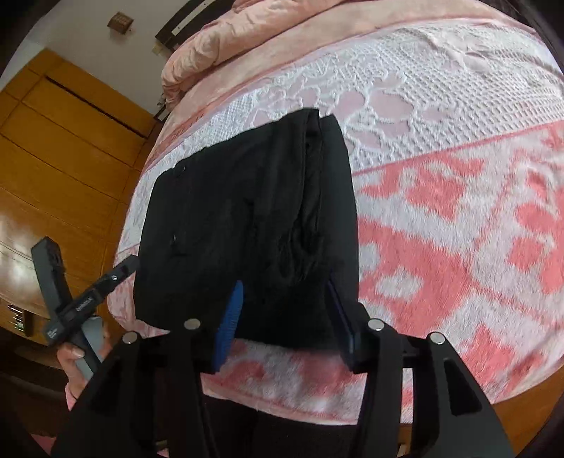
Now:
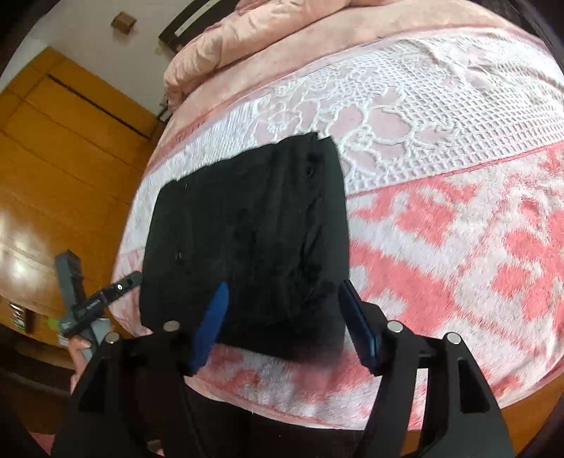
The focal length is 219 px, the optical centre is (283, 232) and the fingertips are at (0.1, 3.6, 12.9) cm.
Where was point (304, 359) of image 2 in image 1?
[312, 347]
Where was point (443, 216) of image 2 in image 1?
[453, 190]
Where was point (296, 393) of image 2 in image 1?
[306, 386]
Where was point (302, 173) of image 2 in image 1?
[302, 148]
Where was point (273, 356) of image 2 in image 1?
[278, 346]
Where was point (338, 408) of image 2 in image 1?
[354, 400]
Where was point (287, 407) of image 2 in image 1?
[295, 402]
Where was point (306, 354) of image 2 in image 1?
[315, 341]
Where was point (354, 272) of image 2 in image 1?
[365, 250]
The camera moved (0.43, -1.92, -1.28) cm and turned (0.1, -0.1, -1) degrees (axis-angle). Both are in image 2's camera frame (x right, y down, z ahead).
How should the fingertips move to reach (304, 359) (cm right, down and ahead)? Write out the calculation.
Same point in image 1: (312, 347)
Lens distortion: too large to triangulate
Depth ≈ 16.8 cm
Right of the camera ≈ 1.8 cm
Down from the camera ≈ 11.1 cm
Offset = (right, down, depth) - fingertips = (1.8, 11.1, 16.8) - (0.1, 3.6, 12.9) = (1.7, 7.5, 3.9) cm
Between the fingers? no
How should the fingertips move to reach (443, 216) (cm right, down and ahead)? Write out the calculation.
Same point in image 1: (453, 190)
Lens distortion: too large to triangulate
Depth ≈ 15.4 cm
Right of the camera ≈ 14.2 cm
Down from the camera ≈ -1.4 cm
Offset = (right, down, depth) - fingertips = (14.2, -1.4, 15.4) - (0.1, 3.6, 12.9) = (14.1, -5.0, 2.5) cm
Between the fingers? no
